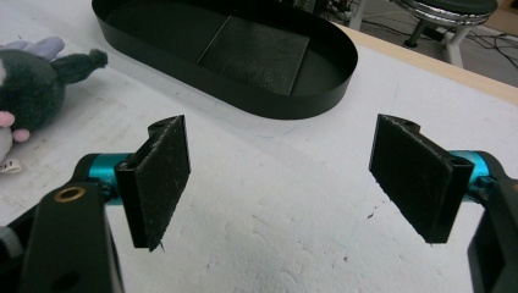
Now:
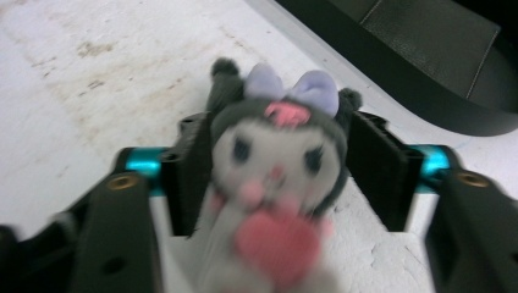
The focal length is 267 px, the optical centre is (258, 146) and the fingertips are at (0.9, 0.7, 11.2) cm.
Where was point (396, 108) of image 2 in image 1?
[240, 114]
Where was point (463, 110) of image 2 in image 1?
[290, 102]
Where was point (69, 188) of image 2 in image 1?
out of view
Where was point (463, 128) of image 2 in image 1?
[294, 115]
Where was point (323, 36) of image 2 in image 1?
[174, 75]
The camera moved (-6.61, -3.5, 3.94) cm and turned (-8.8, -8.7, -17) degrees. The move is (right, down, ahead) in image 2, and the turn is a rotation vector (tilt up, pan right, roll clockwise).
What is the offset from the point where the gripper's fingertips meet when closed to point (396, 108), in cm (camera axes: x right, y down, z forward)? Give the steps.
Match in image 1: (240, 114)
Lens distortion: small
Without the rotation = (240, 114) rotated by (8.8, 8.7, 17) degrees = (297, 74)
Disparity in x = 297 - 396 = -99 px
Pixels from centre = 297 - 258 = 39 px
Depth = (focal length * move right - pixels from centre * move ahead) / disparity = (267 * (-6.61) - 39 * 3.94) / (-99) = (-1764.87 - 153.66) / (-99) = -1918.53 / (-99) = 19.4 cm
Right of the camera = (x - centre x) * depth / focal length = (396 - 258) * 19.4 / 267 = 10.0 cm
Down from the camera = (y - centre y) * depth / focal length = (108 - 146) * 19.4 / 267 = -2.8 cm
Offset = (right, down, depth) - fingertips = (10.0, -2.8, 19.4) - (0.9, 0.7, 11.2) = (9.1, -3.5, 8.2) cm
Between the fingers? no
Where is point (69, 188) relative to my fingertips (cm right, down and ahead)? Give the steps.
Match in image 1: out of view, so can't triangulate
Depth by eye: about 13.7 cm
Right of the camera: about -9.9 cm
Down from the camera: about 2.2 cm
Offset = (right, down, depth) - fingertips = (-9.9, 2.2, 13.7) - (0.9, 0.7, 11.2) = (-10.8, 1.5, 2.5) cm
Between the fingers? no
